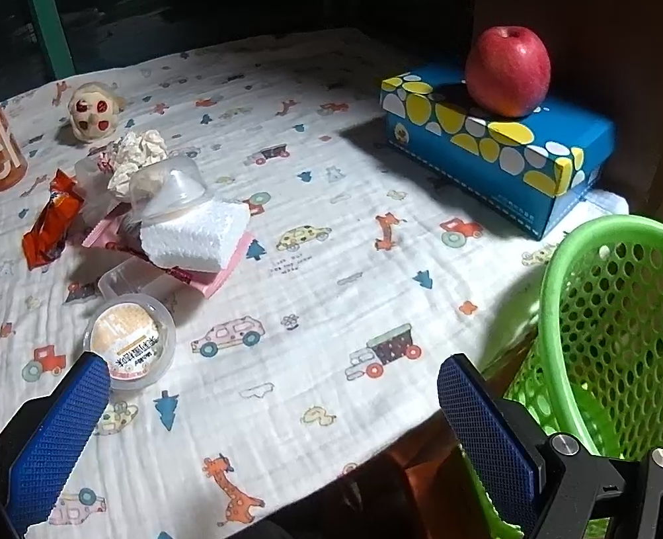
Tell me how far it is between the red apple at column 507, row 70 and the orange snack wrapper at column 51, row 225.
1. 68.3 cm
2. 44.0 cm
3. 106.1 cm
4. 28.3 cm
Answer:
2.
Tell me how far it is between the round lidded cup at column 132, row 338 and the crumpled paper ball at column 136, row 153.
1. 7.0 cm
2. 20.9 cm
3. 10.1 cm
4. 14.5 cm
Answer:
4.
Tell me how far it is between the white folded napkin at column 198, row 232 and the point at column 289, row 200.
1. 8.7 cm
2. 2.5 cm
3. 4.7 cm
4. 16.3 cm
Answer:
4.
Tell me how far it is between the round toy at column 94, row 112 and the blue tissue box at column 494, row 139.
1. 196.6 cm
2. 50.5 cm
3. 125.0 cm
4. 79.4 cm
Answer:
2.
Tell me how far it is between the point at column 471, row 526 and the point at column 196, row 525.
1. 36.9 cm
2. 76.5 cm
Answer:
1.
Tell me how far it is between the point at column 442, row 207 and the point at column 82, row 368.
1. 35.0 cm
2. 19.6 cm
3. 62.7 cm
Answer:
1.
In this photo, does the point at column 442, row 207 lie less than 20 cm from the point the shot was taken from?
1. No
2. Yes
Answer:
1.
How far is the point at column 409, row 51 from the point at column 298, row 174?
1. 47.6 cm
2. 30.7 cm
Answer:
1.
